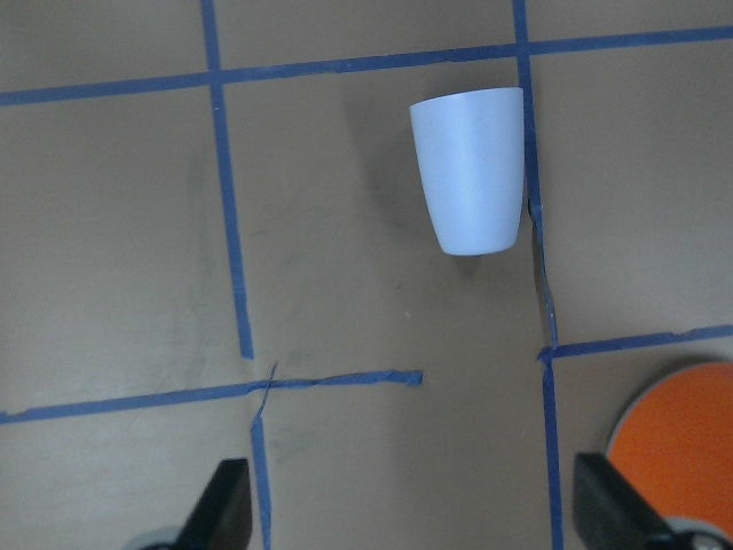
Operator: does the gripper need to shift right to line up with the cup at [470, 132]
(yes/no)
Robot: yes
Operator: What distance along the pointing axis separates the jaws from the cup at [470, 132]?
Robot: The cup at [470, 132]: 19.8 centimetres.
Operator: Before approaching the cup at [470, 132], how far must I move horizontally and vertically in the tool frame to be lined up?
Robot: It's 5.2 centimetres to the right and 13.1 centimetres up.
